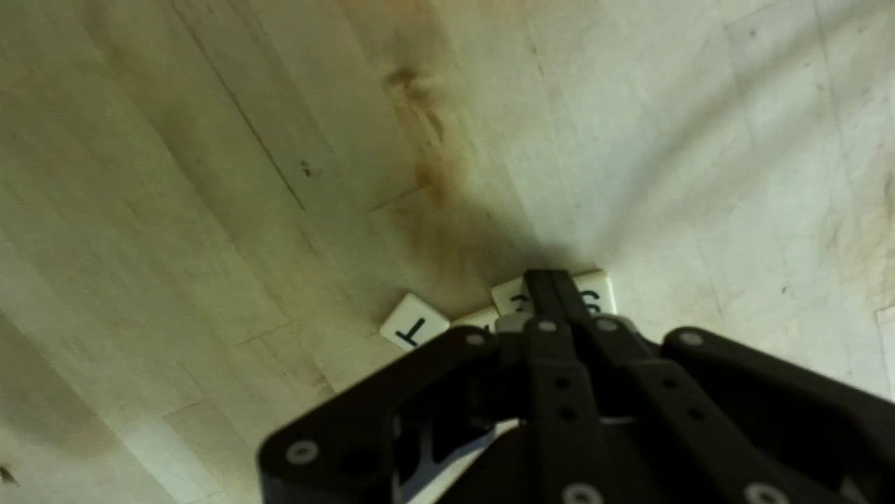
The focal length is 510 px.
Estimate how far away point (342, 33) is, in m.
0.15
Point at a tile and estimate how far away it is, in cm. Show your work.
Pixel: (414, 324)
Edges: (399, 346), (430, 306)
Span in pixels = √((430 − 399)² + (346 − 306)²) = 51 px
True span ≈ 1.9 cm
Distance from the camera = focal length × true span / span in pixels = 510 × 1.9 / 51 = 19.0 cm
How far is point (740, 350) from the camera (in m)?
0.12
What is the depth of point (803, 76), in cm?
14.6
